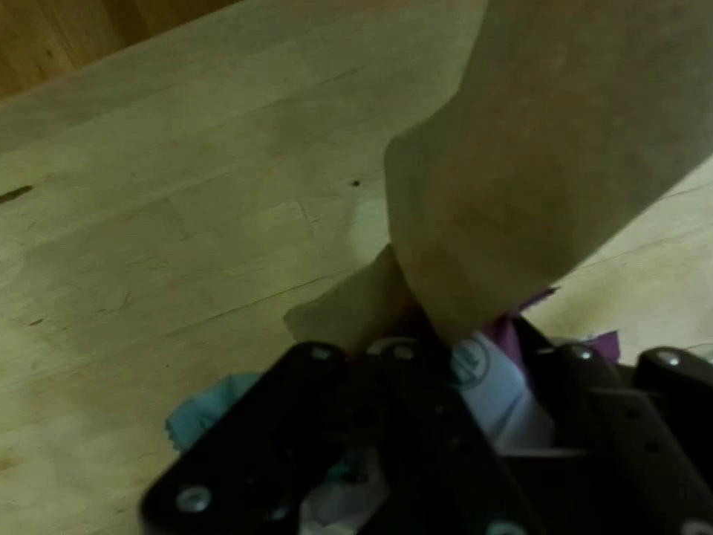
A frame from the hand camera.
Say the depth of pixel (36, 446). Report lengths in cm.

32.9cm

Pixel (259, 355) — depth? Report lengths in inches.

12.2in

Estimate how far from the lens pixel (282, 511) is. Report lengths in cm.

9.0cm

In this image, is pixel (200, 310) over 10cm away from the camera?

yes

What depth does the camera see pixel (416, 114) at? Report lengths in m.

0.263m

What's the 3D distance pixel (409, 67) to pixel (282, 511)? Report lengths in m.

0.216m

